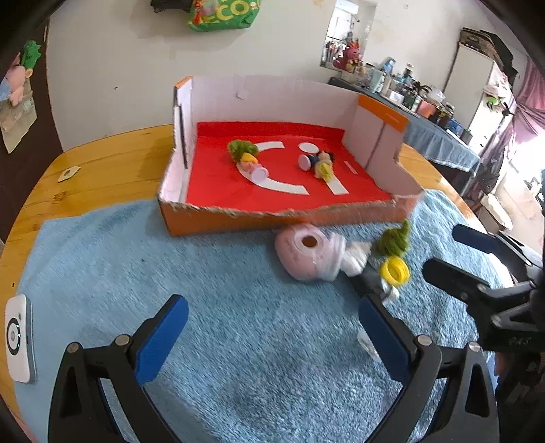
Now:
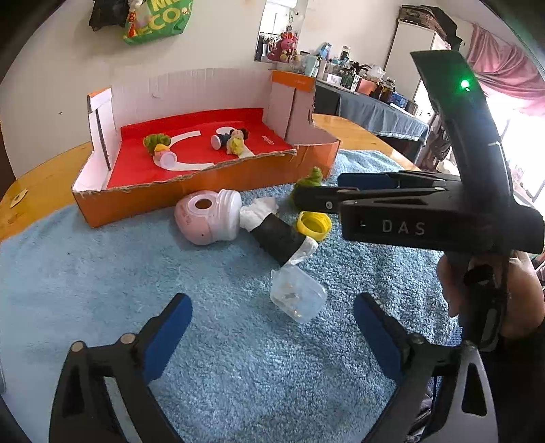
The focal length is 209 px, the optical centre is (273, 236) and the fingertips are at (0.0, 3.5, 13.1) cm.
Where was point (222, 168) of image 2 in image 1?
[333, 211]
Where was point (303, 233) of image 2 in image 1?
[388, 281]
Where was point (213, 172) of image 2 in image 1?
[325, 213]
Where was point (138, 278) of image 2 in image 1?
[233, 305]
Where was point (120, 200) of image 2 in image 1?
[218, 220]
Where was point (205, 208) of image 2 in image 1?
[311, 247]
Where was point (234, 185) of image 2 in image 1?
[328, 219]
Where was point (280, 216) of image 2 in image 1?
[366, 258]
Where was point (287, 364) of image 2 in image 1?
[360, 393]
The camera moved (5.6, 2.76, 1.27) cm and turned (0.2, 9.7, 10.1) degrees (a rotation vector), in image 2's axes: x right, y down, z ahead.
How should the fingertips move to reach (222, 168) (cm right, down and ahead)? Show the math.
Same point in image 1: (333, 211)
Lens distortion: too large to triangulate
Depth by eye ~ 15.7 cm
Right of the camera ~ -4.0 cm
Down from the camera ~ -5.4 cm
Offset = (right, down, depth) - fingertips = (-4.0, -5.4, 15.7) - (0.0, 3.5, 13.1) = (-4.0, -8.9, 2.6) cm
Between the fingers? no
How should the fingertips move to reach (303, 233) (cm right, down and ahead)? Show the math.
Same point in image 1: (388, 281)
Lens distortion: too large to triangulate
Depth by eye ~ 17.3 cm
Right of the camera = (x - centre x) * depth / focal length = (303 - 273) * 17.3 / 209 = 2.5 cm
Down from the camera = (y - centre y) * depth / focal length = (233 - 236) * 17.3 / 209 = -0.2 cm
Offset = (right, down, depth) - fingertips = (2.5, -0.2, 17.3) - (0.0, 3.5, 13.1) = (2.5, -3.7, 4.2) cm
Between the fingers? no
